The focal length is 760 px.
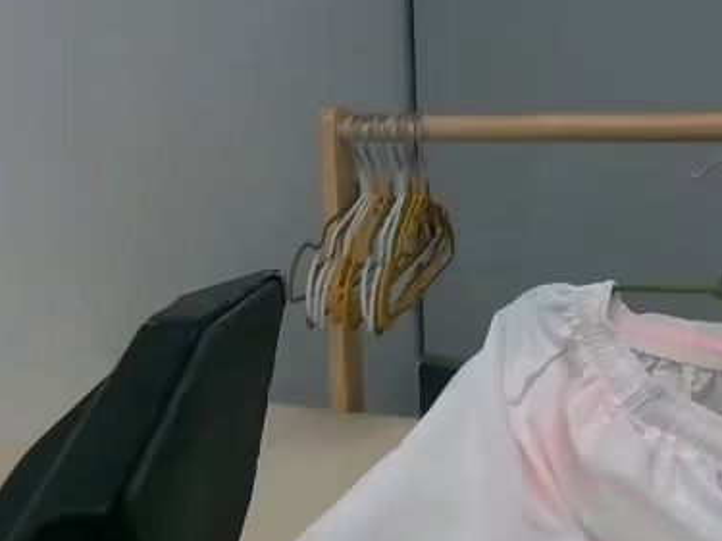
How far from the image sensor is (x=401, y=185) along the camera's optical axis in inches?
30.46

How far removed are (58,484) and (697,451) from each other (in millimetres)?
400

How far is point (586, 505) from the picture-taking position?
40.8 cm

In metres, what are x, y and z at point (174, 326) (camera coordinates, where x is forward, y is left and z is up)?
(0.081, 0.019, -0.006)

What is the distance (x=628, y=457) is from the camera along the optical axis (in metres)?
0.399

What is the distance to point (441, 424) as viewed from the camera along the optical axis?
1.461ft

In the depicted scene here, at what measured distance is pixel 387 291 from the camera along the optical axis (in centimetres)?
69.7

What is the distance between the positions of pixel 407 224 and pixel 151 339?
0.664 meters

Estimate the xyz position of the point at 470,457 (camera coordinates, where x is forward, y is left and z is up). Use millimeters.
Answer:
(432, -63, -108)

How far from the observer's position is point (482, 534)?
41.3 cm

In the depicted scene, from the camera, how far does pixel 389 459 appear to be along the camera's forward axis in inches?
17.38

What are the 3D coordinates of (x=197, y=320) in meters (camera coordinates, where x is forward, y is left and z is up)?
(0.081, 0.017, -0.005)

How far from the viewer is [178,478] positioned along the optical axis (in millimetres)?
71

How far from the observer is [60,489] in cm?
6.5

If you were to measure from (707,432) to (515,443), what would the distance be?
0.355 ft
